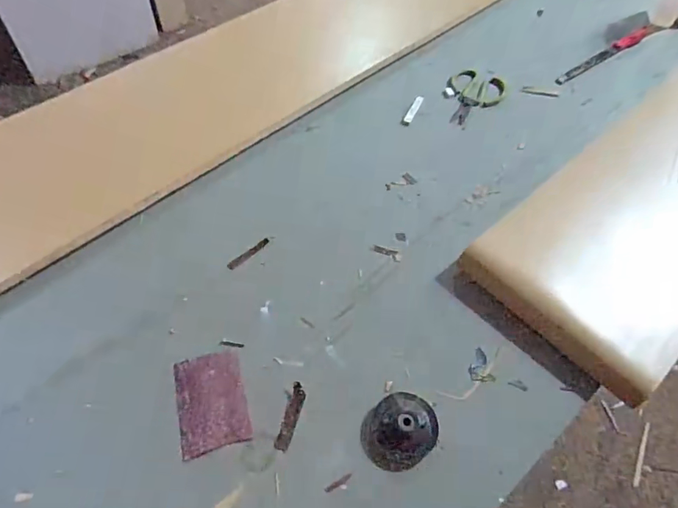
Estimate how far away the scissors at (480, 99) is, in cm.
99.5
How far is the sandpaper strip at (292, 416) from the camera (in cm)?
63.0
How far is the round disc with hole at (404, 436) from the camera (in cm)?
62.0
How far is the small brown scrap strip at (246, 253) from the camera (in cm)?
76.4
